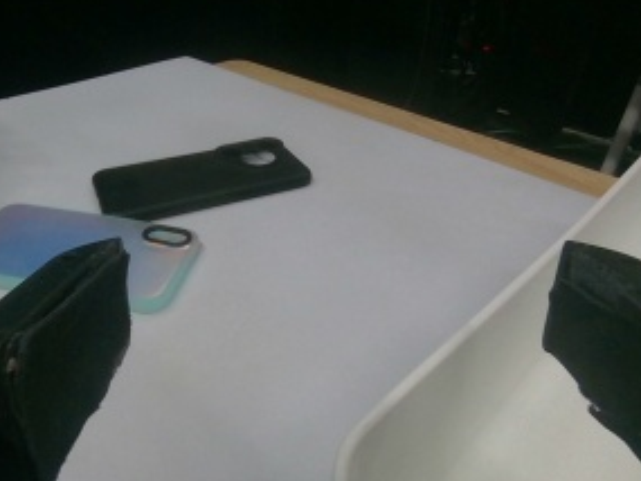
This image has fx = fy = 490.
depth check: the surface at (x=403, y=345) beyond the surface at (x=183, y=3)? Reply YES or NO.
NO
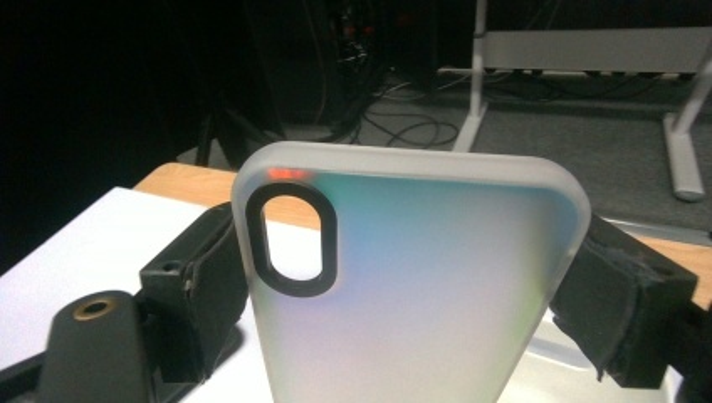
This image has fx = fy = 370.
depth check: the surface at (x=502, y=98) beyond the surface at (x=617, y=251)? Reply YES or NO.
YES
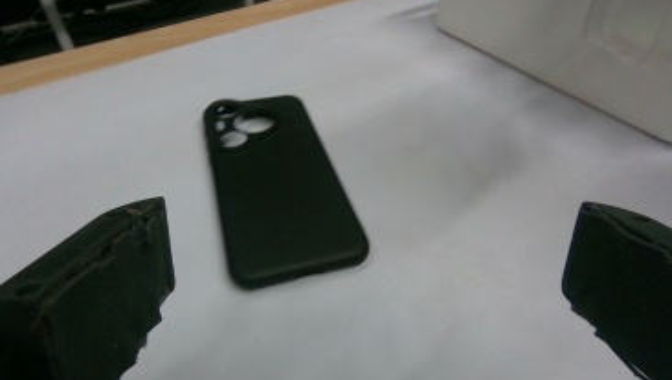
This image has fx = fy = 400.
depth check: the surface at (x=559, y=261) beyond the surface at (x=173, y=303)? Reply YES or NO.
YES
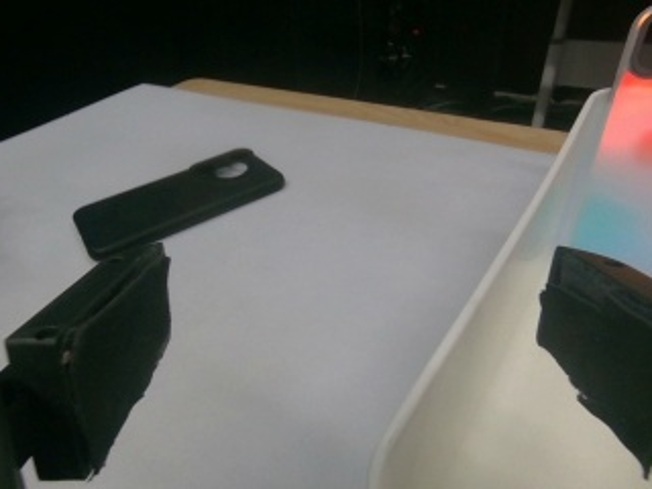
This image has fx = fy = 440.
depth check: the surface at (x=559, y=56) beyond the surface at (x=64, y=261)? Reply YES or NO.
YES
